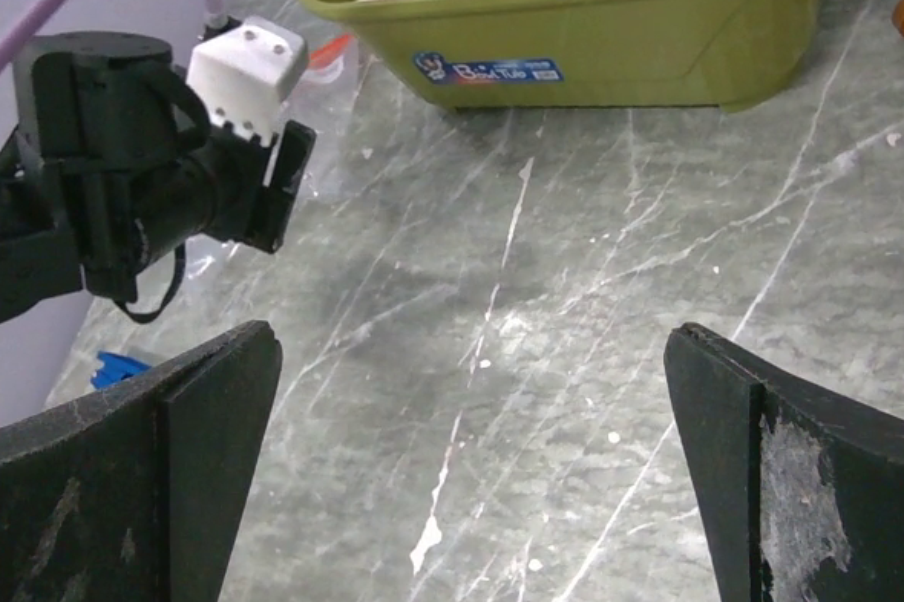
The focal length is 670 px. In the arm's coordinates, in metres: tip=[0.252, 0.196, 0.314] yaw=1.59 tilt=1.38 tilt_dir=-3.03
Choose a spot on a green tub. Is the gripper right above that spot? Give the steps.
Green tub: at (684, 35)
Spot straight below the gripper: (708, 505)
Error right in the picture ≈ 0.043 m, ignoring height (the point only appears left of the landing spot because of the viewpoint)
Error up in the picture ≈ 0.254 m
Picture right, in the arm's axes = (cos(yaw), sin(yaw)) = (cos(1.59), sin(1.59)) = (-0.019, 1.000)
Picture up, in the arm's axes = (-sin(yaw), cos(yaw)) = (-1.000, -0.019)
Move = error right · picture right + error up · picture up = 0.043 · (-0.019, 1.000) + 0.254 · (-1.000, -0.019) = (-0.255, 0.038) m
New position = tip + move = (0.252, 0.196) + (-0.255, 0.038) = (-0.003, 0.234) m
Length of the move = √((-0.255)² + 0.038²) = 0.258 m
Lined up (within 0.02 m)? 0.258 ≥ 0.02, so no
